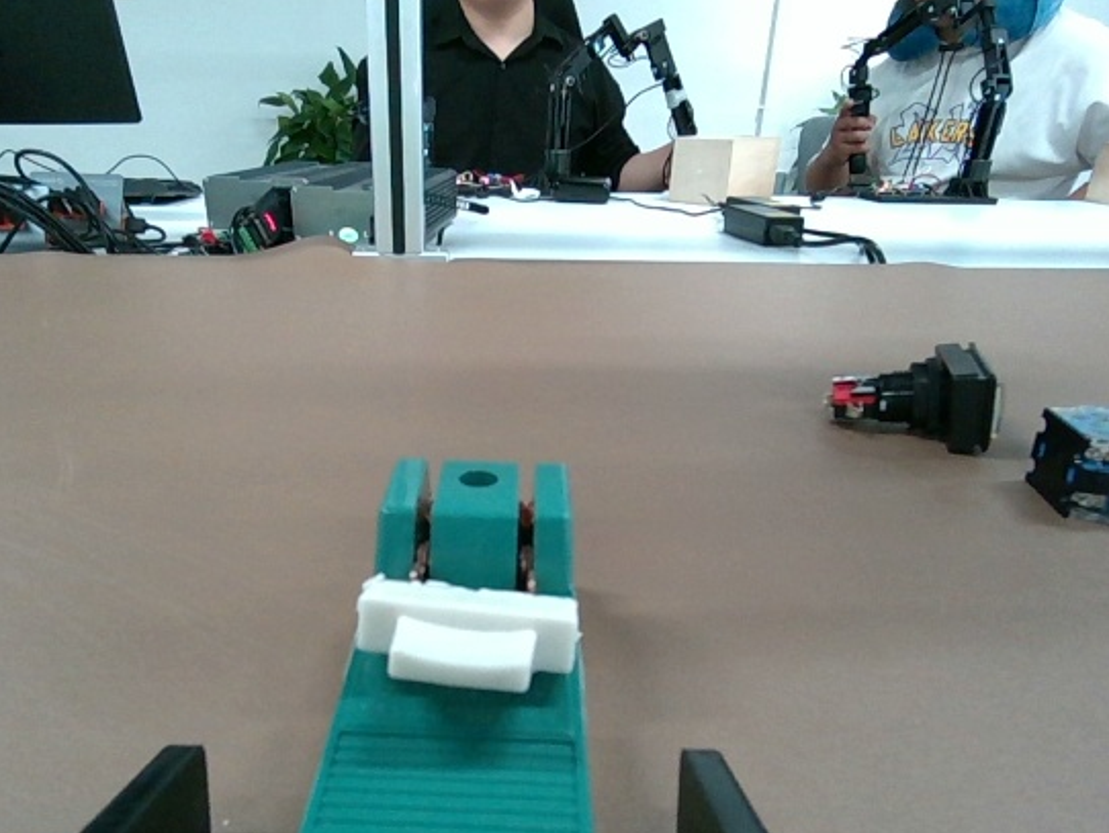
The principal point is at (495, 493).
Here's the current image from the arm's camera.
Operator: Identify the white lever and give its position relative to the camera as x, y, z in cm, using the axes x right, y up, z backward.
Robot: (-0.5, -2.4, -13.6)
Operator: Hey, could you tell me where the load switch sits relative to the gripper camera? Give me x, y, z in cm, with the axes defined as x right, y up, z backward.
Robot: (-0.7, -4.5, -12.4)
